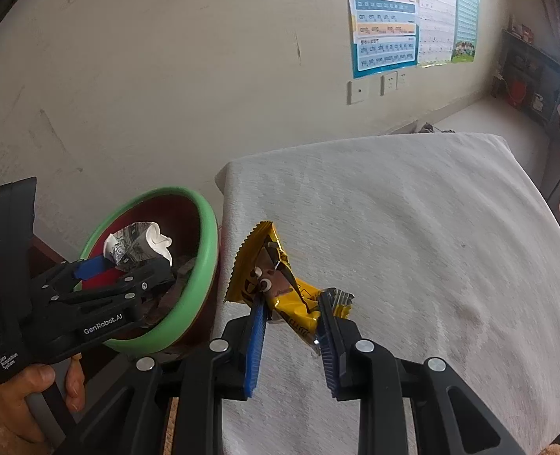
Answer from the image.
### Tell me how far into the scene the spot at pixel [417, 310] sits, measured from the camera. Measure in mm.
Approx. 199 millimetres.

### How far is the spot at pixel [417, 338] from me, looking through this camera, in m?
Approx. 0.183 metres.

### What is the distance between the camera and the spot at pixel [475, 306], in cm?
Approx. 18.2 centimetres.

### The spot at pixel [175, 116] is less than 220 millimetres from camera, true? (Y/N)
N.

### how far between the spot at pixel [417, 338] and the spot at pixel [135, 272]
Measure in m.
Approx. 0.248 metres.

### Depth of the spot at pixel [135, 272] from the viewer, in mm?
Approx. 151 millimetres.

